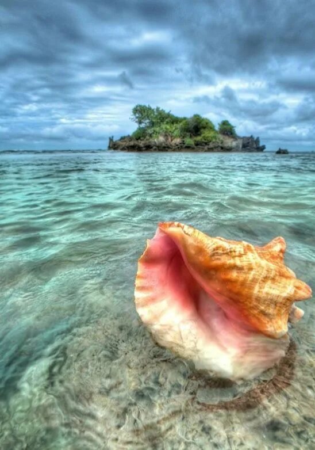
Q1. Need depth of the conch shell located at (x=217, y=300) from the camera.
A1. 42.6 centimetres.

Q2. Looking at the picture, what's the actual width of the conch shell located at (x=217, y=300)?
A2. 19.0 centimetres.

